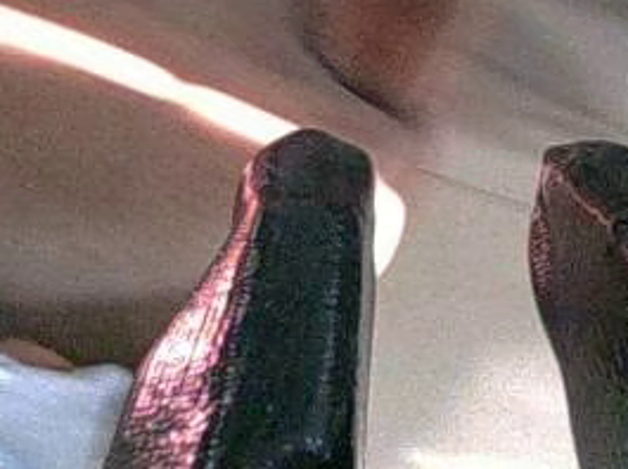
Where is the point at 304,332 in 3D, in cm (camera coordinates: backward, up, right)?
(-6.7, -0.6, -0.1)

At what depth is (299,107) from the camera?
0.730 metres

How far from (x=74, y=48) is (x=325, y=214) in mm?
633

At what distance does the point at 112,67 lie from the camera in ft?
2.214

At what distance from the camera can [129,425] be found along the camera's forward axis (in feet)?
0.216

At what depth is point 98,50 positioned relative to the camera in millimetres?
679

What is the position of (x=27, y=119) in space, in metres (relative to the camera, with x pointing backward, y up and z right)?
(-0.631, 0.075, -0.184)

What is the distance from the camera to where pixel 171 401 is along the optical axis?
6.5 centimetres

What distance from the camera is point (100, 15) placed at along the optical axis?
0.708 m

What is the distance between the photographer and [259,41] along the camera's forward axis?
2.524 ft

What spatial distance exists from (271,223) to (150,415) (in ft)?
0.059

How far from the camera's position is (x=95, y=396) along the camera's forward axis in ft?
2.146

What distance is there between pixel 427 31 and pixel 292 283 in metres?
0.652

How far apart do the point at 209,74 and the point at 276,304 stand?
65.7 cm

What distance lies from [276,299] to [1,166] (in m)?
0.580

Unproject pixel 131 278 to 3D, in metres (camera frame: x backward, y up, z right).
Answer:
(-0.628, -0.026, -0.115)

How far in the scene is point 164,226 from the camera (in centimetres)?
63.9
